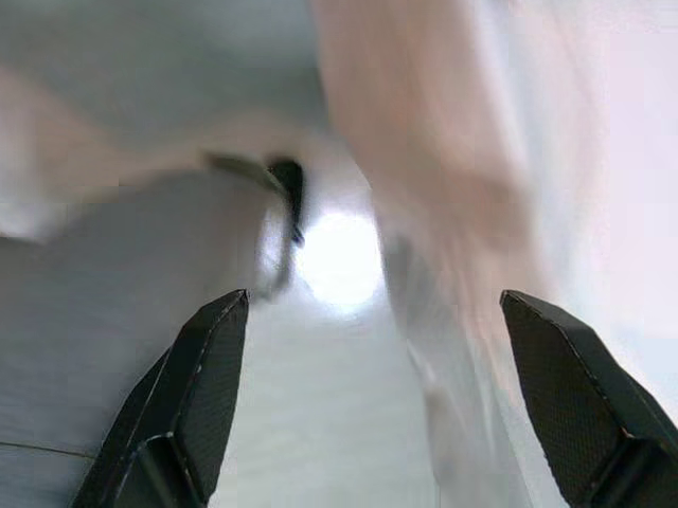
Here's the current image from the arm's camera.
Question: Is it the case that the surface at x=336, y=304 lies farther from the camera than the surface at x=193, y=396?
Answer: Yep

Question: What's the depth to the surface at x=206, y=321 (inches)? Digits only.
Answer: 3.5

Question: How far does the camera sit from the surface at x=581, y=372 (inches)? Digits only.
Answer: 3.1

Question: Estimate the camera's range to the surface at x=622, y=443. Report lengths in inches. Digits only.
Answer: 2.6

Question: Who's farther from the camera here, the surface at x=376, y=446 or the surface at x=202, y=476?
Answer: surface at x=376, y=446

